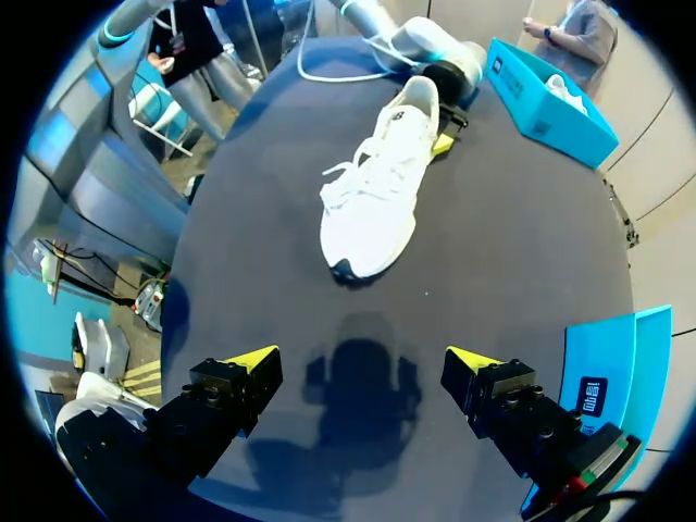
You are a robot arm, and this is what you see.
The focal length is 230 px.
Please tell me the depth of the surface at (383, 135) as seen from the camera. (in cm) 23.5
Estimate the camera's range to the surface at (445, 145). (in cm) 29.2
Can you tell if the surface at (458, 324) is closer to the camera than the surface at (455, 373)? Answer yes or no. no
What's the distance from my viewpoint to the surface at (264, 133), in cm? 35.8
